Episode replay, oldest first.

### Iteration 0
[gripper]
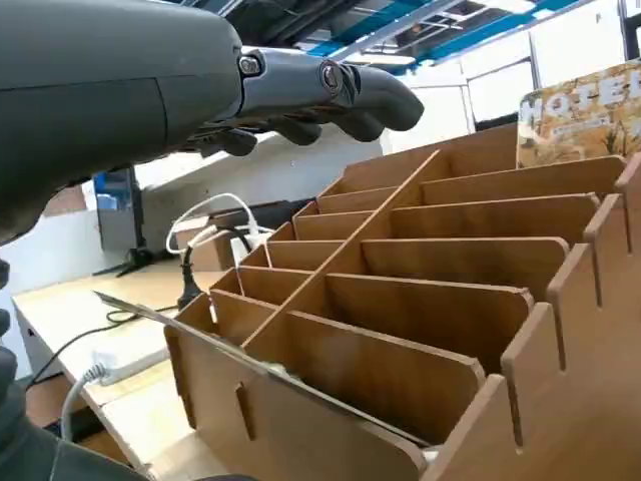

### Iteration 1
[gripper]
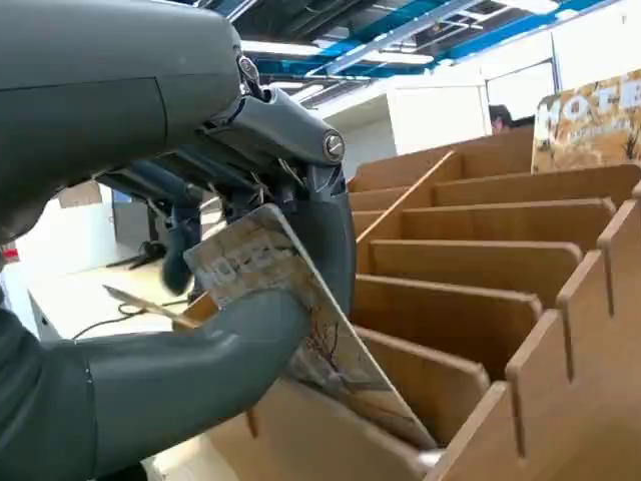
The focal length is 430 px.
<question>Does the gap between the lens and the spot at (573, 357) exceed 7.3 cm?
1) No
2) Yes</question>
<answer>2</answer>
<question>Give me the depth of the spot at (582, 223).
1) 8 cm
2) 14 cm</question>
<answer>2</answer>
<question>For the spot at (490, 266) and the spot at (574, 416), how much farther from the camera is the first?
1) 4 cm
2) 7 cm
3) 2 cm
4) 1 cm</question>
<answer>1</answer>
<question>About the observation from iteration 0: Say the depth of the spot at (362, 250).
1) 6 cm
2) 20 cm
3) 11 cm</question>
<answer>2</answer>
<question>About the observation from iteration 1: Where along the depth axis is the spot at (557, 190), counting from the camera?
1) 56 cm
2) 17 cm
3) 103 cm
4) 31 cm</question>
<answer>2</answer>
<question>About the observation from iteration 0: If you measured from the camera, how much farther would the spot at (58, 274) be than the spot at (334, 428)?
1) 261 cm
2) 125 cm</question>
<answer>2</answer>
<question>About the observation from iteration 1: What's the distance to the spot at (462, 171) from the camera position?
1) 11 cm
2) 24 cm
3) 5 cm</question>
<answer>2</answer>
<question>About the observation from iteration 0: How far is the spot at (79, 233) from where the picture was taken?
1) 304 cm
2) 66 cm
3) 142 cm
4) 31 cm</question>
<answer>3</answer>
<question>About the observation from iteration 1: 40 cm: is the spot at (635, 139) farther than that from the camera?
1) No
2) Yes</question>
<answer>1</answer>
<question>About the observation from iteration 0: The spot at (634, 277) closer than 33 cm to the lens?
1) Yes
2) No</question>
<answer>1</answer>
